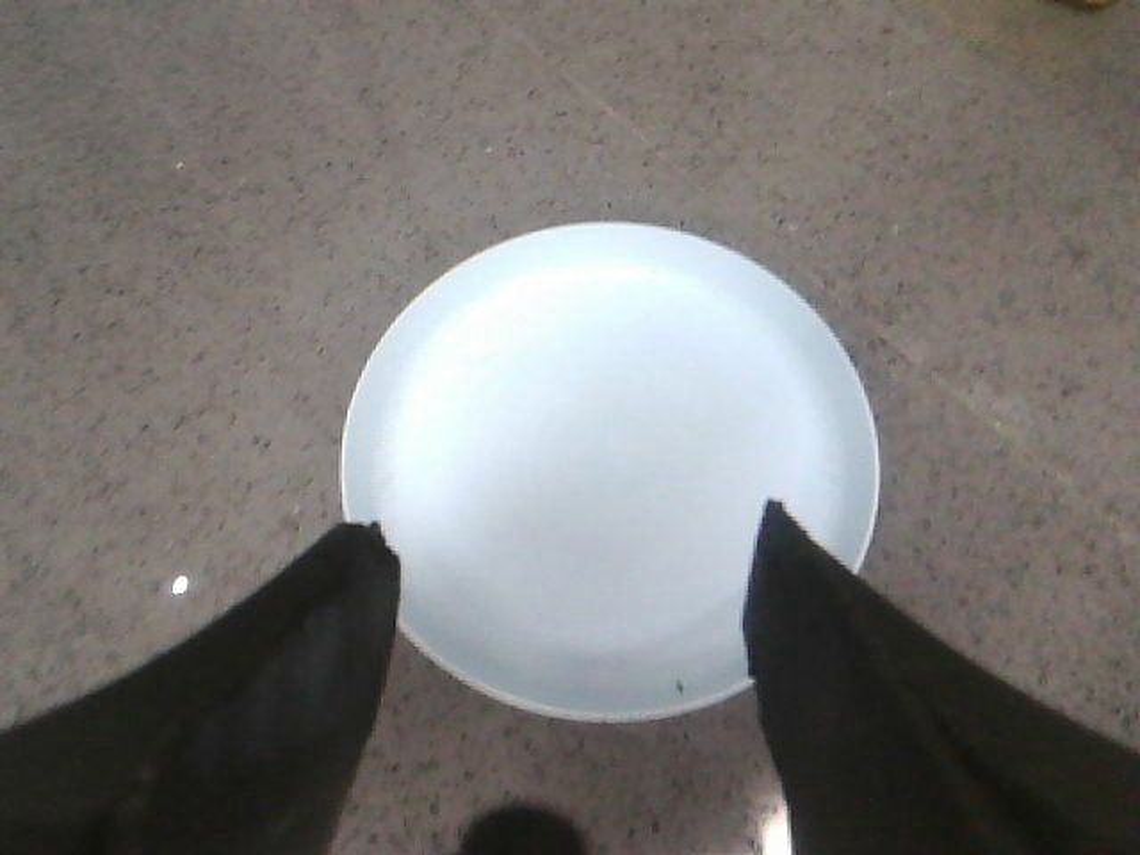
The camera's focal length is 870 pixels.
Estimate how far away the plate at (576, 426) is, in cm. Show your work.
Physical size ≈ 18.0 cm
Opposite edges: (429, 657), (777, 280)
Size in pixels = √((777 − 429)² + (657 − 280)²) = 513 px
Depth = focal length × physical size ÷ size in pixels = 870 × 18.0 ÷ 513 = 30.5 cm
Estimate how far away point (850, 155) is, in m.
0.370
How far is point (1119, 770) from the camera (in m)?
0.067
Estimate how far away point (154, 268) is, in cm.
35.9
